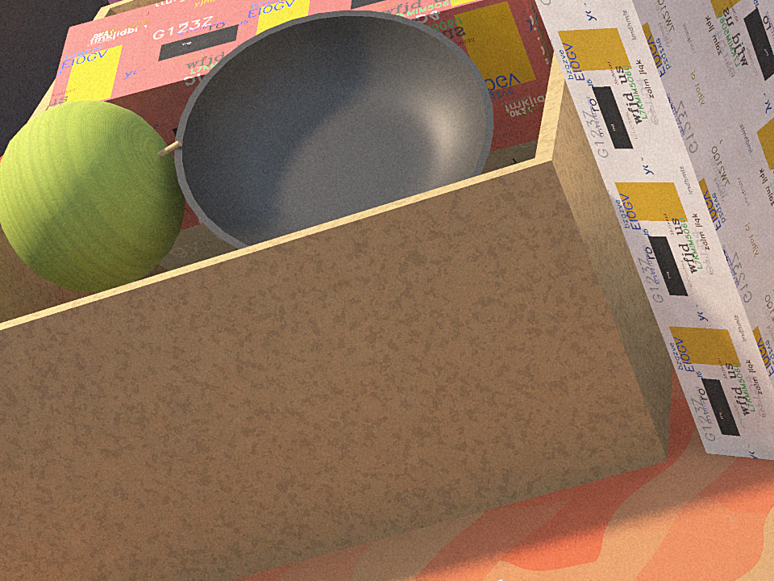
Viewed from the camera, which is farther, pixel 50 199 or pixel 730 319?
pixel 50 199

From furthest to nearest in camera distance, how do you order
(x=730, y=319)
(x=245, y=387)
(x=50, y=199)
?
(x=50, y=199), (x=245, y=387), (x=730, y=319)

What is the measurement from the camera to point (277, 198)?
994 mm

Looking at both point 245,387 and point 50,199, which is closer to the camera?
point 245,387

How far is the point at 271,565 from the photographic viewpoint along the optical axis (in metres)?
0.940

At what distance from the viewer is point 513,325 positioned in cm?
88.5

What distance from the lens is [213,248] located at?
1.150 m

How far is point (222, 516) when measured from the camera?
3.061ft

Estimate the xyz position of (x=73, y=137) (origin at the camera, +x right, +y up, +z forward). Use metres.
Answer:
(-0.118, 0.058, 0.975)

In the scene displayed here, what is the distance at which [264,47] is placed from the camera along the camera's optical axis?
1.016 metres

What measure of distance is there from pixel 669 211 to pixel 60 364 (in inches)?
8.90

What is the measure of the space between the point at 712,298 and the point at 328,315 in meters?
0.134

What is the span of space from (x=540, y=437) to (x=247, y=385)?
10.4cm

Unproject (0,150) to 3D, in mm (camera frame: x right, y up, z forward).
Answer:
(-245, 89, 1638)

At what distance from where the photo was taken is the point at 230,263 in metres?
0.887

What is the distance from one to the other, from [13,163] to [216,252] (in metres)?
0.187

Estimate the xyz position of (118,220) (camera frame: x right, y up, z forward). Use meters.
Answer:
(-0.101, 0.026, 0.973)

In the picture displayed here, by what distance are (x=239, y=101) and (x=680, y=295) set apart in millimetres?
232

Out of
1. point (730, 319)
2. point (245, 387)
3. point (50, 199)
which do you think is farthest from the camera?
point (50, 199)

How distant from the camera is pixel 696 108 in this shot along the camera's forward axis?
821 mm

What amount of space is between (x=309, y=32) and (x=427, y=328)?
0.178 meters

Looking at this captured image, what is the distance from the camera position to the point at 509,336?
0.887 m
